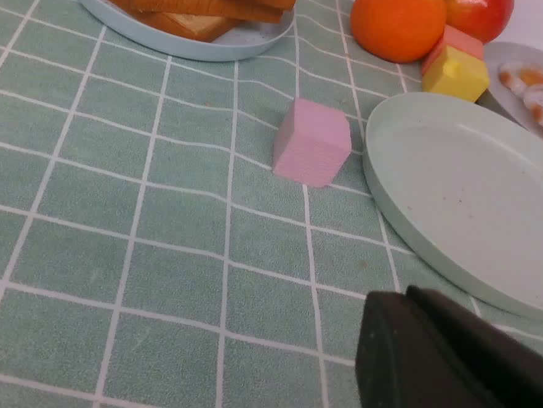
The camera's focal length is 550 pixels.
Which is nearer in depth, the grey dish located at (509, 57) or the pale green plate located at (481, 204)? I'd say the pale green plate.
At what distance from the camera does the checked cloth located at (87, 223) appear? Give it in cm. The checked cloth located at (87, 223) sits about 25.0 cm away.
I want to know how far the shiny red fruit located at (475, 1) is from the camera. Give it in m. Estimated at 0.464 m.
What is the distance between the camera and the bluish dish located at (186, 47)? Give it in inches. It's 14.5 in away.
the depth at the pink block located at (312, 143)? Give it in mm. The pink block located at (312, 143) sits about 307 mm away.
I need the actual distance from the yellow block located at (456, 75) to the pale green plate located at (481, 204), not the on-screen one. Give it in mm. They're about 115 mm apart.
